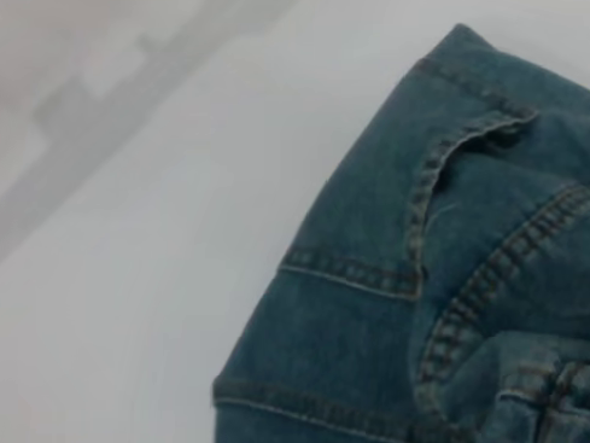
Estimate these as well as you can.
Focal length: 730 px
Which one is less deep in the scene, pixel <500, 77> or pixel <92, 234>?
pixel <500, 77>

What is the distance between the camera and the pocket at <460, 179>? Roughly is fine.
~291 millimeters

From the camera's point of view, how much farther is pixel <272, 21> than pixel <263, 222>? Roughly is fine.
~82 millimeters

Quick one: depth of pixel <21, 147>? Roughly is fine.
~523 millimeters

How far away does pixel <81, 211> sit from the point where this was shot? Roughly is fine.
~453 millimeters

